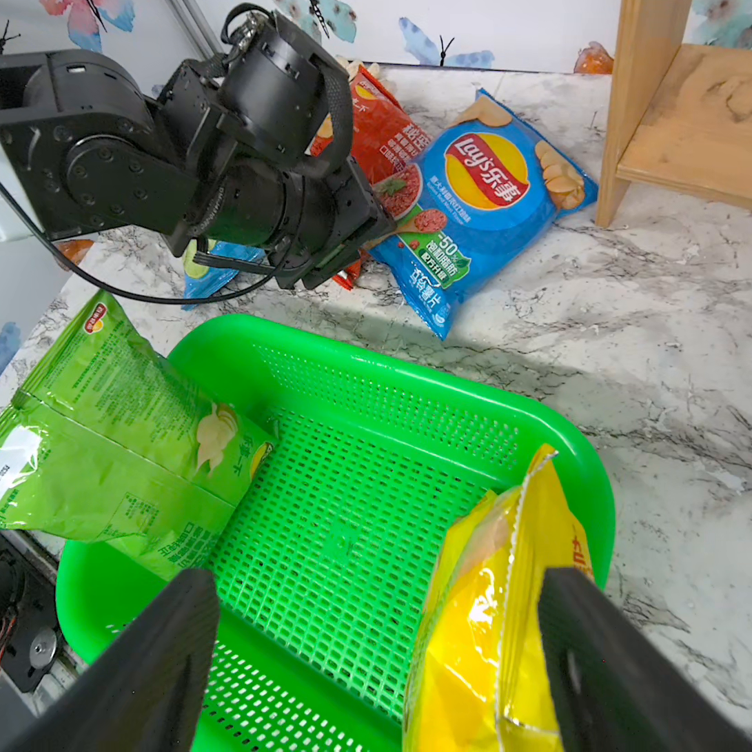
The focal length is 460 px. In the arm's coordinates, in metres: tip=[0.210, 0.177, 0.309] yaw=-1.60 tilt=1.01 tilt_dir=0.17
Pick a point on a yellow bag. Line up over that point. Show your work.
Yellow bag: at (479, 704)
Spot straight below the gripper: (449, 610)
Gap right in the picture ≈ 0.009 m
Gap up in the picture ≈ -0.028 m
Picture right, in the arm's axes = (cos(yaw), sin(yaw)) = (cos(-1.60), sin(-1.60)) = (-0.029, -1.000)
Picture up, in the arm's axes = (-sin(yaw), cos(yaw)) = (1.000, -0.029)
Move = gap right · picture right + gap up · picture up = 0.009 · (-0.029, -1.000) + (-0.028) · (1.000, -0.029) = (-0.028, -0.008) m
New position = tip + move = (0.210, 0.177) + (-0.028, -0.008) = (0.182, 0.169) m
Distance to move = √((-0.028)² + (-0.008)²) = 0.029 m
Lined up to begin with (within 0.02 m)? 0.029 ≥ 0.02, so no
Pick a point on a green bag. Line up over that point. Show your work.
Green bag: at (111, 454)
Spot straight below the gripper: (449, 610)
Gap right in the picture ≈ -0.234 m
Gap up in the picture ≈ 0.088 m
Picture right, in the arm's axes = (cos(yaw), sin(yaw)) = (cos(-1.60), sin(-1.60)) = (-0.029, -1.000)
Picture up, in the arm's axes = (-sin(yaw), cos(yaw)) = (1.000, -0.029)
Move = gap right · picture right + gap up · picture up = -0.234 · (-0.029, -1.000) + 0.088 · (1.000, -0.029) = (0.095, 0.231) m
New position = tip + move = (0.210, 0.177) + (0.095, 0.231) = (0.305, 0.408) m
Distance to move = √(0.095² + 0.231²) = 0.250 m
Lined up to begin with (within 0.02 m)? 0.250 ≥ 0.02, so no
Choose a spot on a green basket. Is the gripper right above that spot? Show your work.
Green basket: at (400, 440)
Spot straight below the gripper: (449, 610)
Gap right in the picture ≈ -0.061 m
Gap up in the picture ≈ 0.128 m
Picture right, in the arm's axes = (cos(yaw), sin(yaw)) = (cos(-1.60), sin(-1.60)) = (-0.029, -1.000)
Picture up, in the arm's axes = (-sin(yaw), cos(yaw)) = (1.000, -0.029)
Move = gap right · picture right + gap up · picture up = -0.061 · (-0.029, -1.000) + 0.128 · (1.000, -0.029) = (0.130, 0.057) m
New position = tip + move = (0.210, 0.177) + (0.130, 0.057) = (0.340, 0.234) m
Distance to move = √(0.130² + 0.057²) = 0.142 m
Lined up (within 0.02 m)? 0.142 ≥ 0.02, so no
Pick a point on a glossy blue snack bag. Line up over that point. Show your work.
Glossy blue snack bag: at (474, 202)
Spot straight below the gripper: (449, 610)
Gap right in the picture ≈ 0.030 m
Gap up in the picture ≈ 0.312 m
Picture right, in the arm's axes = (cos(yaw), sin(yaw)) = (cos(-1.60), sin(-1.60)) = (-0.029, -1.000)
Picture up, in the arm's axes = (-sin(yaw), cos(yaw)) = (1.000, -0.029)
Move = gap right · picture right + gap up · picture up = 0.030 · (-0.029, -1.000) + 0.312 · (1.000, -0.029) = (0.311, -0.039) m
New position = tip + move = (0.210, 0.177) + (0.311, -0.039) = (0.521, 0.138) m
Distance to move = √(0.311² + (-0.039)²) = 0.313 m
Lined up to begin with (within 0.02 m)? 0.313 ≥ 0.02, so no
